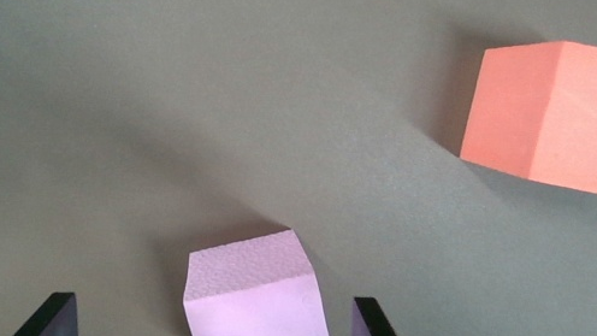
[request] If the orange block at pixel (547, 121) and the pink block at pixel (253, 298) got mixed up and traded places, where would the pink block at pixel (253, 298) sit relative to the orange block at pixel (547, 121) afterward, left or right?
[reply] right
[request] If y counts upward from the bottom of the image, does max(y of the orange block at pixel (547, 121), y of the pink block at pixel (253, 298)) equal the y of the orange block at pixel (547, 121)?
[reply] yes
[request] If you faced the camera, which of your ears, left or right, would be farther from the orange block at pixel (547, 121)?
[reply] right
